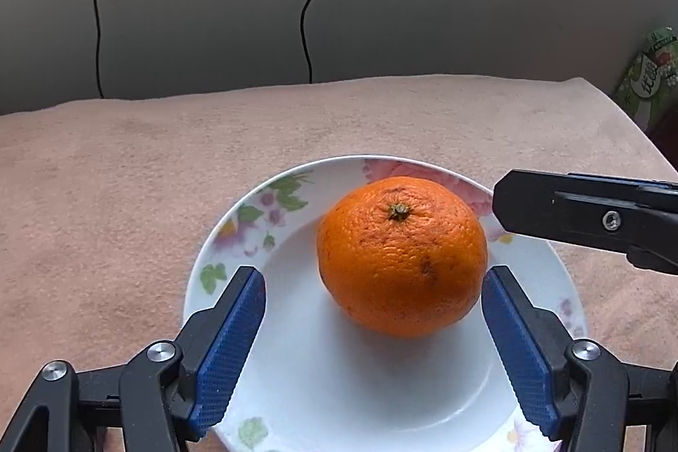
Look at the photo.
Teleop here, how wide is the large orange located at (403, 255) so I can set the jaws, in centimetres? 6.8 centimetres
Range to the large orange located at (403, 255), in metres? 0.141 metres
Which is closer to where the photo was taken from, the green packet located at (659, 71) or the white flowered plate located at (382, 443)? the white flowered plate
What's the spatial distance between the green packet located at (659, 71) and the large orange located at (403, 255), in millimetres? 786 millimetres
